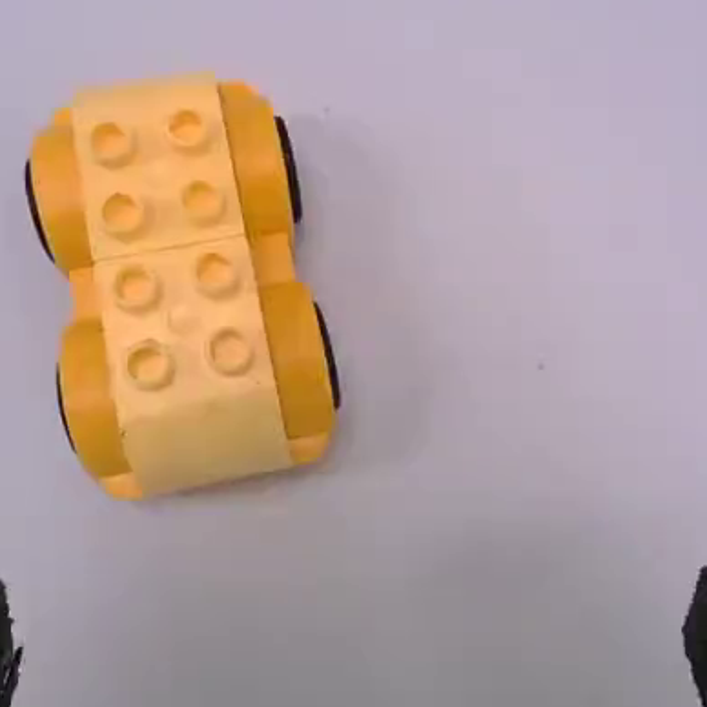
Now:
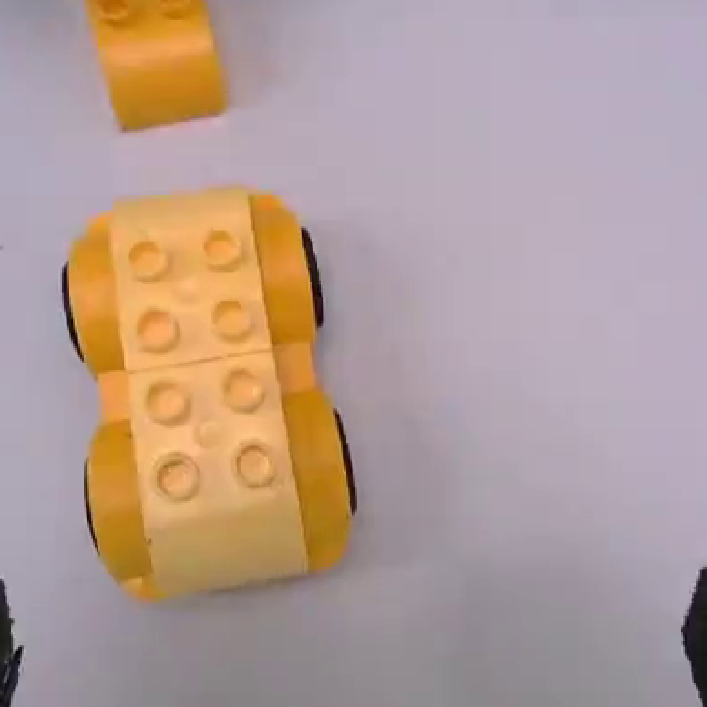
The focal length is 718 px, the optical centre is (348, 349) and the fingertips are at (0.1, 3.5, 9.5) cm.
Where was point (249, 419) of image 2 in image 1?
[223, 305]
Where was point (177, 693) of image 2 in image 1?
[162, 594]
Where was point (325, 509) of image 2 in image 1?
[306, 401]
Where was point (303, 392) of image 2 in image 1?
[281, 284]
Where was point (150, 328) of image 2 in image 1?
[116, 213]
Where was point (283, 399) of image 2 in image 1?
[259, 288]
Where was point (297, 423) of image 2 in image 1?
[275, 315]
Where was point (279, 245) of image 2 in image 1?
[252, 131]
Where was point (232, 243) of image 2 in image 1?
[199, 123]
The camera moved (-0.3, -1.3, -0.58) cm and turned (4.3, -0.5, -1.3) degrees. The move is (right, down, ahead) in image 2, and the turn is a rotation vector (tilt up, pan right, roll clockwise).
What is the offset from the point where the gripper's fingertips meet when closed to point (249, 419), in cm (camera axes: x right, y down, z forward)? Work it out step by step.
In image 1: (223, 305)
Lens distortion: small
Corrected for the turn = (223, 305) rotated by (-4.3, 0.5, 1.3) degrees = (230, 356)
Disparity in y = 356 - 419 = -63 px
Pixels from centre = 356 - 349 = 7 px
Depth = (focal length * move down - pixels from centre * move ahead) / disparity = (718 * (-1.3) - 7 * (-0.58)) / (-63) = (-933.4 - (-4.06)) / (-63) = -929.34 / (-63) = 14.8 cm
Right of the camera = (x - centre x) * depth / focal length = (249 - 348) * 14.8 / 718 = -2.0 cm
Down from the camera = (y - centre y) * depth / focal length = (419 - 349) * 14.8 / 718 = 1.4 cm
From the fingertips = (right, down, depth) - fingertips = (-2.0, 1.4, 14.8) - (0.1, 3.5, 9.5) = (-2.1, -2.1, 5.3) cm
Between the fingers? no
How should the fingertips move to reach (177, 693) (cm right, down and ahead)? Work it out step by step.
In image 1: (162, 594)
Lens distortion: small
Corrected for the turn = (162, 594) rotated by (-4.3, 0.5, 1.3) degrees = (157, 651)
Disparity in y = 651 - 693 = -42 px
Pixels from centre = 651 - 349 = 302 px
Depth = (focal length * move down - pixels from centre * move ahead) / disparity = (718 * (-1.3) - 302 * (-0.58)) / (-42) = (-933.4 - (-175.16)) / (-42) = -758.24 / (-42) = 18.1 cm
Right of the camera = (x - centre x) * depth / focal length = (177 - 348) * 18.1 / 718 = -4.3 cm
Down from the camera = (y - centre y) * depth / focal length = (693 - 349) * 18.1 / 718 = 8.7 cm
From the fingertips = (right, down, depth) - fingertips = (-4.3, 8.7, 18.1) - (0.1, 3.5, 9.5) = (-4.4, 5.2, 8.6) cm
Between the fingers? no
